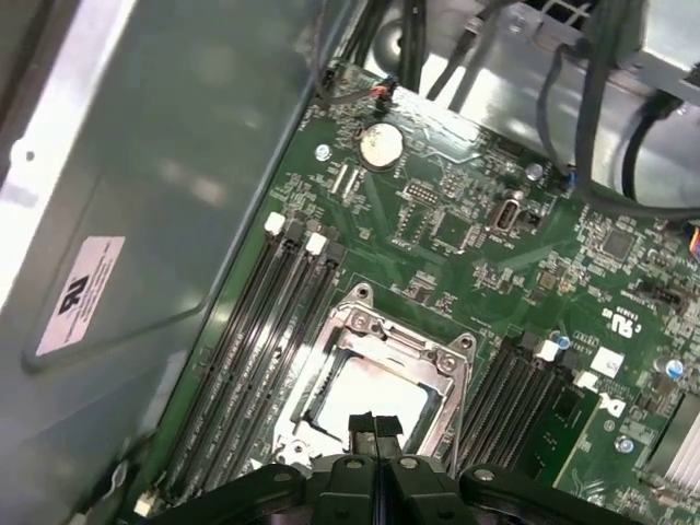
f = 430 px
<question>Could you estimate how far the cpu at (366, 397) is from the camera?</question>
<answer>Around 8.2 inches.</answer>
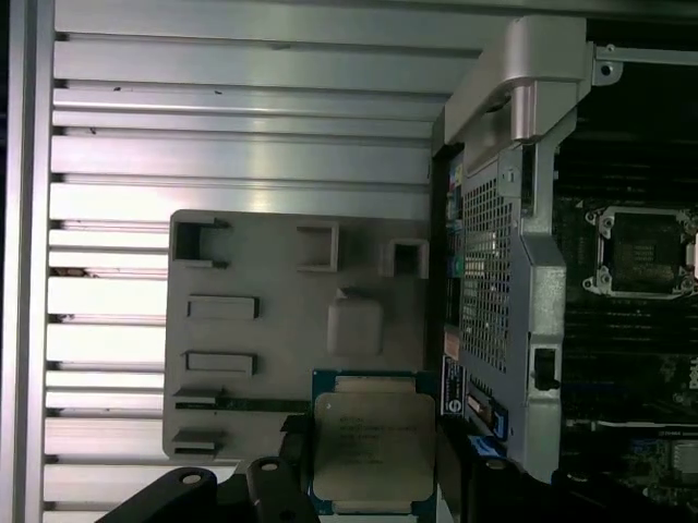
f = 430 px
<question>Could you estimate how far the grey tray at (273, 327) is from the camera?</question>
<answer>Around 14.1 inches.</answer>
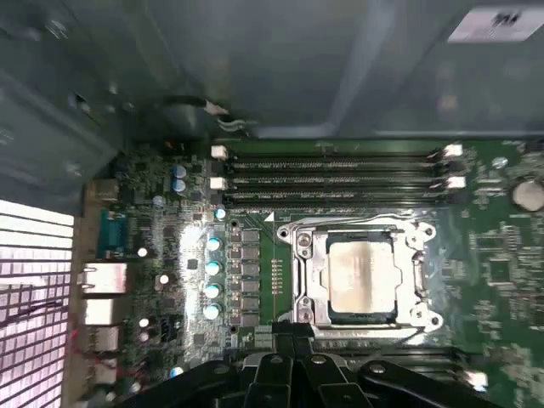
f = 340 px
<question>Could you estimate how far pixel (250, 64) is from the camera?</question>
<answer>Around 5.9 inches.</answer>
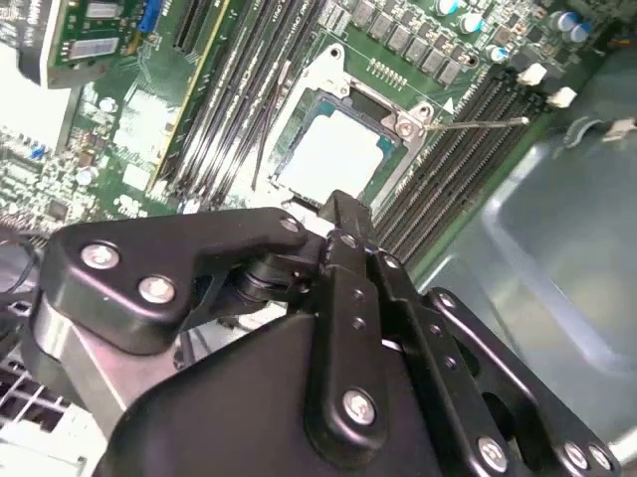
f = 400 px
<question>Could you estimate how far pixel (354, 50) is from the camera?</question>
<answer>Around 7.8 inches.</answer>
